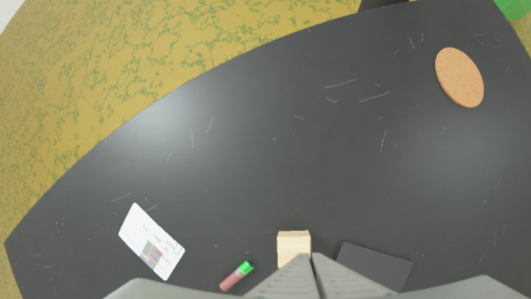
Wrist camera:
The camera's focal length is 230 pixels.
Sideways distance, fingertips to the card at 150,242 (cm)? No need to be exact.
17 cm left
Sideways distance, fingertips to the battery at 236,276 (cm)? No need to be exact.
7 cm left
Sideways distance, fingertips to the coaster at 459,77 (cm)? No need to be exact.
22 cm right
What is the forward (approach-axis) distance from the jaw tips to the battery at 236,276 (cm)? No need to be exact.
10 cm
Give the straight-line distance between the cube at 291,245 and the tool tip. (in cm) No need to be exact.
9 cm
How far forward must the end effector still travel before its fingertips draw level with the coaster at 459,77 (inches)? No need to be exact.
5 in
